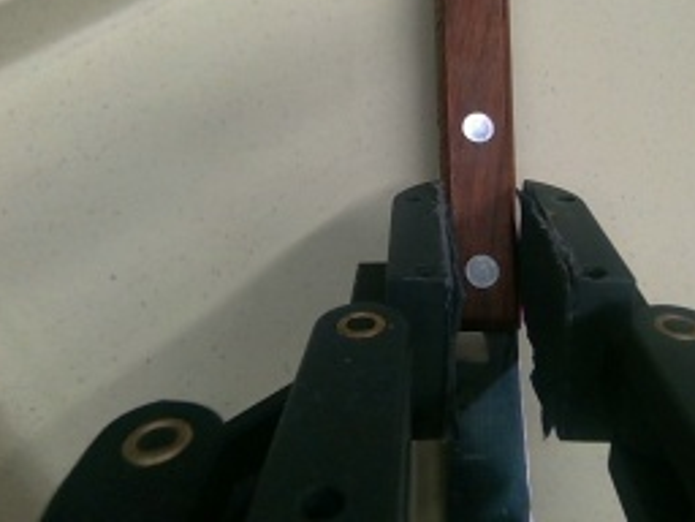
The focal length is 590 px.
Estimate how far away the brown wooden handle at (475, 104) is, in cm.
10.0
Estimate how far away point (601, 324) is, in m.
0.073
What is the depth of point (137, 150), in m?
0.113
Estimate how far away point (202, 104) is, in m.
0.119
